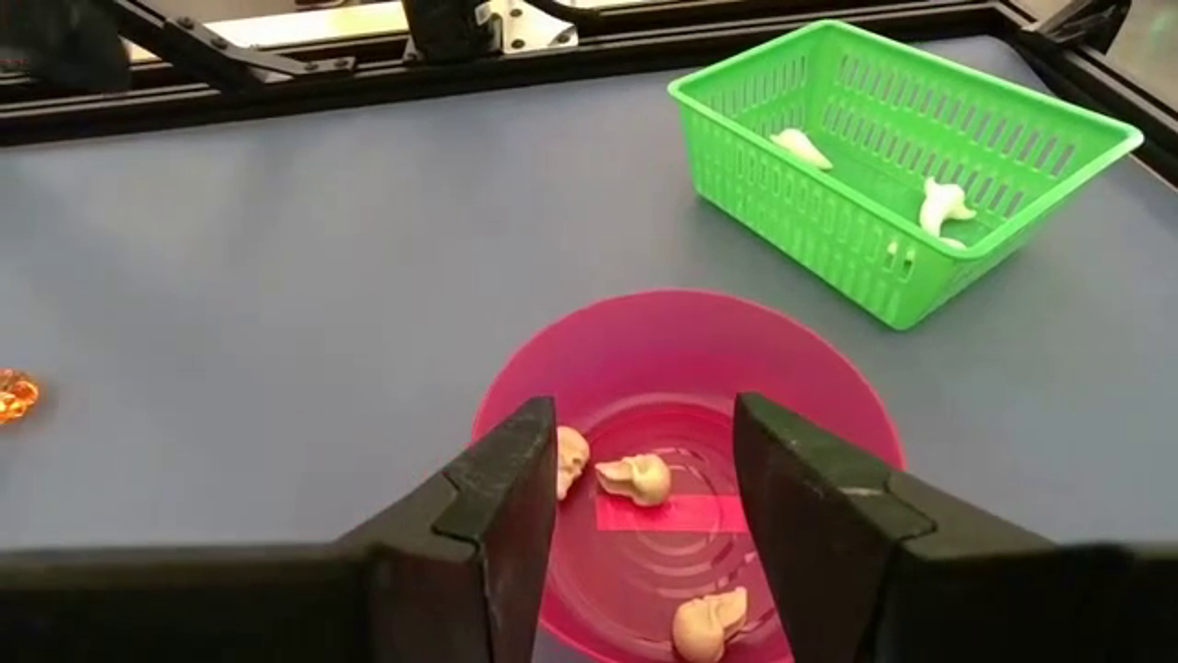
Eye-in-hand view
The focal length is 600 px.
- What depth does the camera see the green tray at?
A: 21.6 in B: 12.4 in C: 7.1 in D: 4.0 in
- B
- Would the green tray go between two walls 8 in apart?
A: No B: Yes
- B
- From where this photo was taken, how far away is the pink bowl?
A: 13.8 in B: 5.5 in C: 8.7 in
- C
